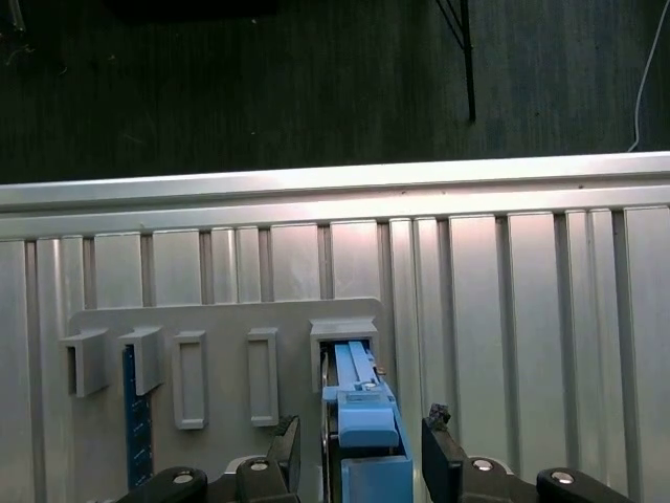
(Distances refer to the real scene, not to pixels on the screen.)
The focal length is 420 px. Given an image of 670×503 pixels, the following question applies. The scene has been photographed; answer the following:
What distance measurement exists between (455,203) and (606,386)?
15.9 centimetres

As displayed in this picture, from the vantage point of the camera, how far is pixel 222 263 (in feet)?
0.903

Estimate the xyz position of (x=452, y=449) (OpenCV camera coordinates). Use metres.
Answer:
(0.034, 0.055, 0.119)

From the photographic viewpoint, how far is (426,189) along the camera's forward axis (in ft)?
0.916

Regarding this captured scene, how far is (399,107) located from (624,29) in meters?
0.667

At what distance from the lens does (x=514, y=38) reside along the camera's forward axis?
3.678 feet

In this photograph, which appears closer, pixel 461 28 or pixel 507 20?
pixel 461 28

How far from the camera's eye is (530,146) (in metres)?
1.108

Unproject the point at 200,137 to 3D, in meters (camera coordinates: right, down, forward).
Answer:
(-0.351, -0.315, 1.092)

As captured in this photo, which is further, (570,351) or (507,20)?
(507,20)

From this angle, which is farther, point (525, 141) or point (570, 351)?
point (525, 141)

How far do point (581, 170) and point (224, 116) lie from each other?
38.86 inches

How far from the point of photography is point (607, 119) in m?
1.118

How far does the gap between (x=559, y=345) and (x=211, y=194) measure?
0.830ft

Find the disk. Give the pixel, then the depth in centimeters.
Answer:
[366,420], 11.7 centimeters

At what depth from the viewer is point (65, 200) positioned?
0.903 ft

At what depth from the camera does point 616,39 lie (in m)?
1.129

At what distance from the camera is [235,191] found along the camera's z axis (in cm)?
27.5
